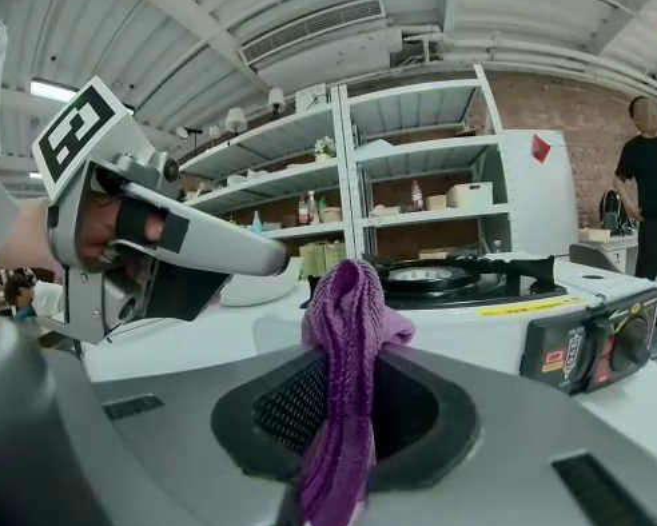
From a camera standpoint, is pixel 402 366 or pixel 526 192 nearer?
pixel 402 366

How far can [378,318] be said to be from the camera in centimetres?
9.7

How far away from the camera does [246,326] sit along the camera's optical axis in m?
0.35

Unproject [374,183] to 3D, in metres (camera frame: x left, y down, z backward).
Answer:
(-0.420, -0.733, -1.742)

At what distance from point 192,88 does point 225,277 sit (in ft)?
9.98

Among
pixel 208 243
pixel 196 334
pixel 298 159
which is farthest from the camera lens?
pixel 298 159

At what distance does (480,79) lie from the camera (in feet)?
2.53

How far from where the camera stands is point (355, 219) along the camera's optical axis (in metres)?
1.22

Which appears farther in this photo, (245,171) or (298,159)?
(245,171)

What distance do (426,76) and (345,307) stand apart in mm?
2495

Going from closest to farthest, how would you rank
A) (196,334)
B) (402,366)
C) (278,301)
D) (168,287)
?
(402,366), (168,287), (196,334), (278,301)

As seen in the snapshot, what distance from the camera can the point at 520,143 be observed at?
2.654ft

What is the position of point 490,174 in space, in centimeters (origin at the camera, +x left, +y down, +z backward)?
(-111.2, -59.6, -105.6)

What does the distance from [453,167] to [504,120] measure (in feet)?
2.66

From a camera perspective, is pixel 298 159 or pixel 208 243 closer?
pixel 208 243

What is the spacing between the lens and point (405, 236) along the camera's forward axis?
5.642 ft

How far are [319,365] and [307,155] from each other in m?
2.19

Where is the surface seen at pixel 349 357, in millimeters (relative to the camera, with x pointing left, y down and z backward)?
(-9, 46, -94)

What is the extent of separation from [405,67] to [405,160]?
3.747 ft

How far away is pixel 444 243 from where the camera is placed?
63.24 inches

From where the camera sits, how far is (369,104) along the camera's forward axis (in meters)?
1.15

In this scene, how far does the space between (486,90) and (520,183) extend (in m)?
0.64

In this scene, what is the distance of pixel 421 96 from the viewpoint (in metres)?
1.03
